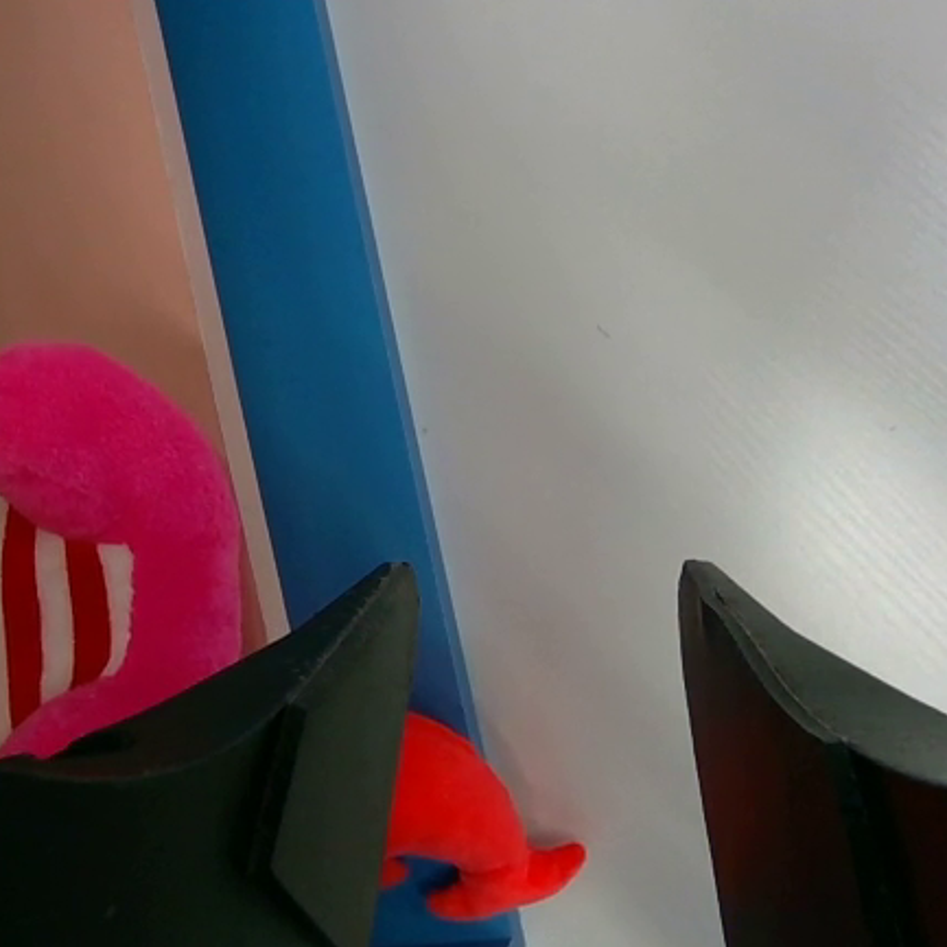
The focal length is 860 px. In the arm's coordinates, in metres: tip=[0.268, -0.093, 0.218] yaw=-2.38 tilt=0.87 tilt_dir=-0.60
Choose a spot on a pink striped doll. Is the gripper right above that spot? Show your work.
Pink striped doll: at (25, 563)
Spot straight below the gripper: (670, 510)
Error right in the image ~ -0.110 m
Error up in the image ~ 0.001 m
Image right, in the arm's axes = (cos(yaw), sin(yaw)) = (cos(-2.38), sin(-2.38)) = (-0.724, -0.690)
Image up, in the arm's axes = (-sin(yaw), cos(yaw)) = (0.690, -0.724)
Move = error right * image right + error up * image up = -0.110 * (-0.724, -0.690) + 0.001 * (0.690, -0.724) = (0.080, 0.075) m
Target = tip + move = (0.268, -0.093) + (0.080, 0.075) = (0.348, -0.018) m
Distance to move = sqrt(0.080**2 + 0.075**2) = 0.110 m
Lined up (within 0.02 m)? 0.110 >= 0.02, so no
